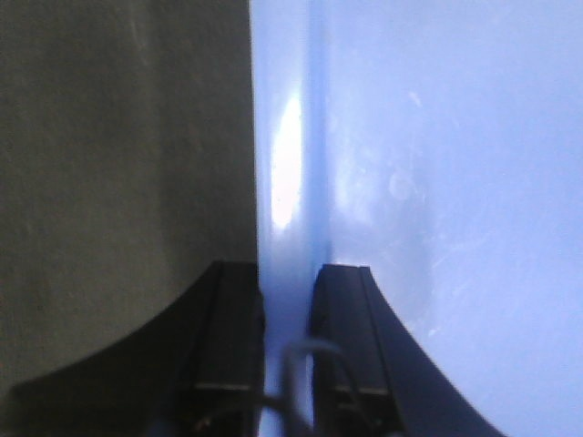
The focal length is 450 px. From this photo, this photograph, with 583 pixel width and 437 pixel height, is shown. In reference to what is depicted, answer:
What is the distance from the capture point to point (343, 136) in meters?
0.166

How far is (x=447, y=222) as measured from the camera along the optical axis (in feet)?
0.549

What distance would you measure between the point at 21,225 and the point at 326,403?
0.234m

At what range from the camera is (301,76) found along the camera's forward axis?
125 millimetres

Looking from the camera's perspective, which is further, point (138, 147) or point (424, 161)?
point (138, 147)

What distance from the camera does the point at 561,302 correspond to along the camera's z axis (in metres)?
0.166

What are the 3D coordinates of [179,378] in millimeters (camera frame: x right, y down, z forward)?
(-15, 26, 66)

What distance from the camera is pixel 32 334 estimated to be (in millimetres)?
256

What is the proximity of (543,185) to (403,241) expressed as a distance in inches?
2.07

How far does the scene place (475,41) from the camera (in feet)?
0.518

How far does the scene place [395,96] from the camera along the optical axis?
0.162 m

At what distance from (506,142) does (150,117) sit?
0.174 meters

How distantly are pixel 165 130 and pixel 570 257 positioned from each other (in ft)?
0.632

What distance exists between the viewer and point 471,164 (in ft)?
0.536

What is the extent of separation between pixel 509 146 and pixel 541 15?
0.045 meters

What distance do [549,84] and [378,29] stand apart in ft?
0.203

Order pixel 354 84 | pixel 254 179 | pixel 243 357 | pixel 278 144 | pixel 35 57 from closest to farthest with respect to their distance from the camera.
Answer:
pixel 243 357, pixel 278 144, pixel 354 84, pixel 254 179, pixel 35 57

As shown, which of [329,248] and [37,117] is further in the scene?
[37,117]

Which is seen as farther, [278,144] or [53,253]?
[53,253]

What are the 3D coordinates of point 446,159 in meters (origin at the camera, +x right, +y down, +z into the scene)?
(0.060, -0.014, 0.164)

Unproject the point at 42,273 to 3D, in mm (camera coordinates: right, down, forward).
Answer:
(-134, 42, 254)

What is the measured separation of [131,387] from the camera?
6.2 cm

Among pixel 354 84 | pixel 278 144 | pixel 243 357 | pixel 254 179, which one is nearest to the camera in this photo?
pixel 243 357
